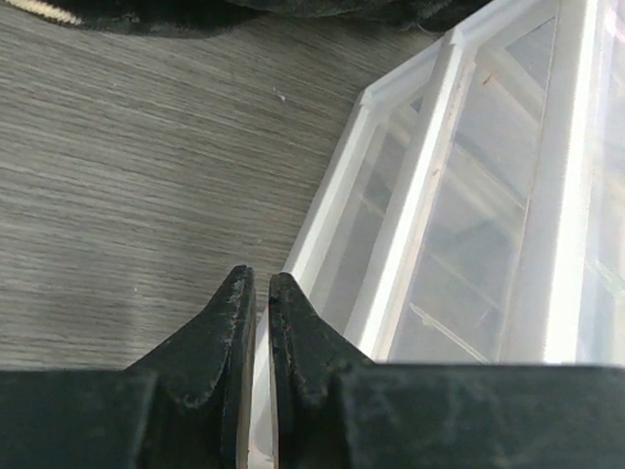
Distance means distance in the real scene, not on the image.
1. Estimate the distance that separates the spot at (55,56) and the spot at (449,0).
approx. 182 mm
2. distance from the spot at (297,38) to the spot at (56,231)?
approx. 177 mm
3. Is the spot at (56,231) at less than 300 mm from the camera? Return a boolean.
true
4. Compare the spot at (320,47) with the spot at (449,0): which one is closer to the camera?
the spot at (449,0)
